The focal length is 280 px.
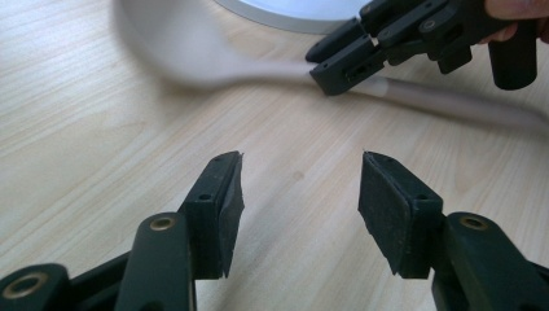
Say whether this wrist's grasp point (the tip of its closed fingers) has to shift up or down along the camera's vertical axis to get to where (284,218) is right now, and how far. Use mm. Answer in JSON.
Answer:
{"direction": "down", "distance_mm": 25}

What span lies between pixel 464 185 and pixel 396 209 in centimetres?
13.1

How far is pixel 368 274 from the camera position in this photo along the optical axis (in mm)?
136

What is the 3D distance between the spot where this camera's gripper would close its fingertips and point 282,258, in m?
0.047

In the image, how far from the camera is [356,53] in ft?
0.541

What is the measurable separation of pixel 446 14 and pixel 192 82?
0.149 m

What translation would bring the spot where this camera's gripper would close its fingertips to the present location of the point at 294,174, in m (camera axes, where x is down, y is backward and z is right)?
(0.003, -0.047, 0.002)

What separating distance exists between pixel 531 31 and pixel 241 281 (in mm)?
224

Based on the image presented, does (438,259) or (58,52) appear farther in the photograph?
(58,52)

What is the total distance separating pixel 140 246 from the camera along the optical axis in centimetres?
6.0

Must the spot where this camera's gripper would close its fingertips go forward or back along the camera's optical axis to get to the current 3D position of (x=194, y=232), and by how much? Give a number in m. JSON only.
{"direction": "back", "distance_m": 0.041}

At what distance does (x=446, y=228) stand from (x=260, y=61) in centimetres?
17.1

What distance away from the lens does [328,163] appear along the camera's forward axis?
0.168 m

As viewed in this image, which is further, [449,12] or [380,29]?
[380,29]

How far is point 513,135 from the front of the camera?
208mm

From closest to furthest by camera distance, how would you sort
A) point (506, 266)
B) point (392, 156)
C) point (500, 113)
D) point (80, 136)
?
point (506, 266) < point (80, 136) < point (392, 156) < point (500, 113)

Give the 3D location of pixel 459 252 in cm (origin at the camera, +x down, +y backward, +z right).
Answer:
(2.1, -6.0, 4.0)

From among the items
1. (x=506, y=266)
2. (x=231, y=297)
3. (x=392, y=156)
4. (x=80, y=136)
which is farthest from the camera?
(x=392, y=156)

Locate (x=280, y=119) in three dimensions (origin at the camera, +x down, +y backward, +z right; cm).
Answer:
(-2.3, -18.0, 0.4)

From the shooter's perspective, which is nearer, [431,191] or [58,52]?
[431,191]

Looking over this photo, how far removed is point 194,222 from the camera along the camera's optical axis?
0.072m

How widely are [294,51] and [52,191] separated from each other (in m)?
0.179

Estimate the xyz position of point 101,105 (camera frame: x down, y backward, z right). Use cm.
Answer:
(-3.0, -16.5, -10.2)

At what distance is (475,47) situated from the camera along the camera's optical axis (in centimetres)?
26.7

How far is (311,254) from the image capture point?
0.451 ft

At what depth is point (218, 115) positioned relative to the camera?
174 millimetres

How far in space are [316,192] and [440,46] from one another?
0.330 feet
